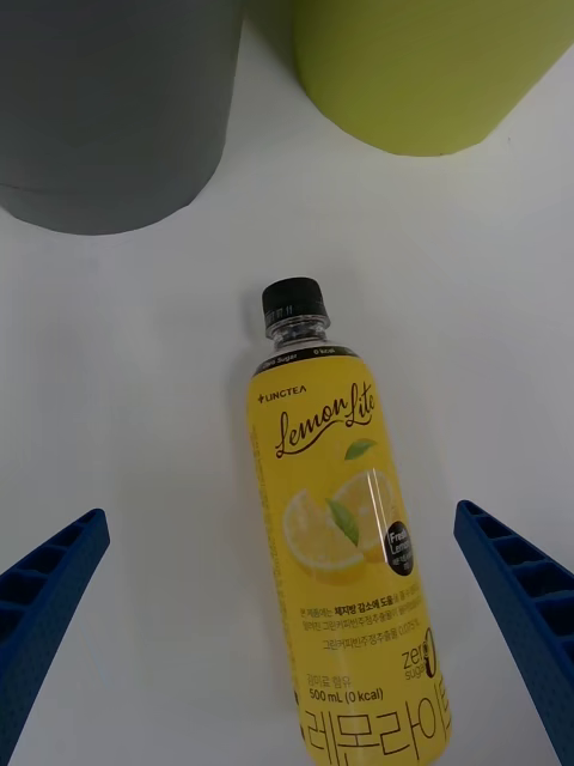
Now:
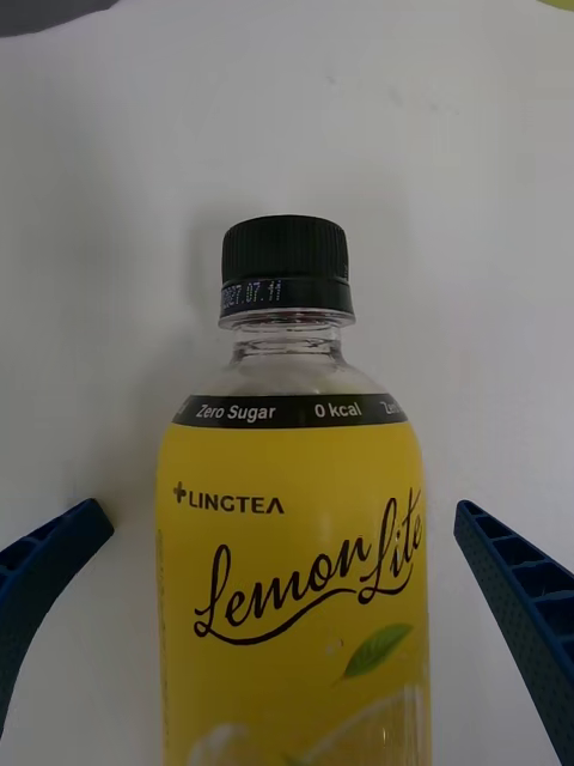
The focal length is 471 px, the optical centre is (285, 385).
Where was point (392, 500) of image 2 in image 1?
[354, 384]
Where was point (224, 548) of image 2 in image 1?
[284, 413]
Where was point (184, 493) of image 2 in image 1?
[263, 397]
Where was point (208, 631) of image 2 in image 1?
[283, 453]
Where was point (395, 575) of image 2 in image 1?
[362, 416]
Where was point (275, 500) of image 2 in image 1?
[302, 386]
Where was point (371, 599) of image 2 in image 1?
[351, 425]
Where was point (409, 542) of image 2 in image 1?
[367, 404]
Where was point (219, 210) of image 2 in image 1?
[255, 289]
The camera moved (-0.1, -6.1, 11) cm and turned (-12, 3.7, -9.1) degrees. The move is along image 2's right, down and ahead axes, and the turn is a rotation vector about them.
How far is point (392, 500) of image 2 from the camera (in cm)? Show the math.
In image 1: (354, 384)
Lens distortion: small
Without the rotation = (354, 384) rotated by (12, -3.7, 9.1) degrees = (331, 293)
Shift in y = 293 - 500 = -207 px
Pixels from centre = 293 - 385 = -92 px
Depth = (focal length * move down - pixels from centre * move ahead) / shift = (471 * (-6.1) - (-92) * 11) / (-207) = (-2873.1 - (-1012)) / (-207) = -1861.1 / (-207) = 9.0 cm
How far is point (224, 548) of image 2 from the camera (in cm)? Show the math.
In image 1: (284, 413)
Lens distortion: small
Without the rotation = (284, 413) rotated by (12, -3.7, 9.1) degrees = (257, 311)
Shift in y = 311 - 548 = -237 px
Pixels from centre = 311 - 385 = -74 px
Depth = (focal length * move down - pixels from centre * move ahead) / shift = (471 * (-6.1) - (-74) * 11) / (-237) = (-2873.1 - (-814)) / (-237) = -2059.1 / (-237) = 8.7 cm
